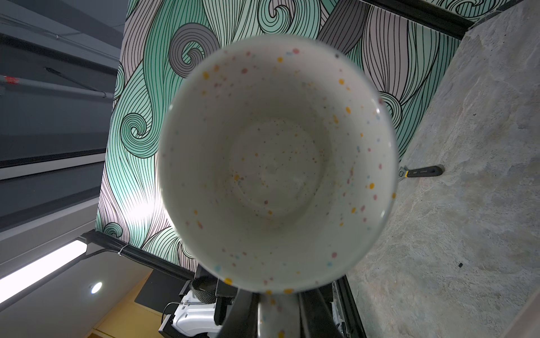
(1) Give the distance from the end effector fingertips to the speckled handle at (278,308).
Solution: About 1.7cm.
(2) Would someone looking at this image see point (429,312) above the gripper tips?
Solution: No.
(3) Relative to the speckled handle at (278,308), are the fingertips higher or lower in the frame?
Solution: Higher.
